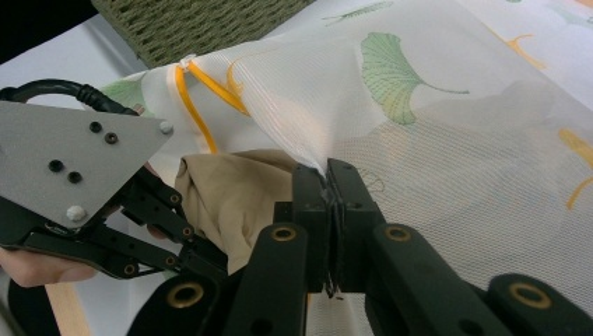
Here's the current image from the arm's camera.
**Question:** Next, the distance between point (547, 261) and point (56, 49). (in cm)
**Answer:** 55.1 cm

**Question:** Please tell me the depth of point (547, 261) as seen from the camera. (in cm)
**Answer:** 20.0 cm

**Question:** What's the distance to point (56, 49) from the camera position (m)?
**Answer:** 0.387 m

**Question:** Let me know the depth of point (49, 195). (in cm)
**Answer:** 12.0 cm

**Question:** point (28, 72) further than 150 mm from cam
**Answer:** yep

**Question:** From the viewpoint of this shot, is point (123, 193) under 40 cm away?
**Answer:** yep

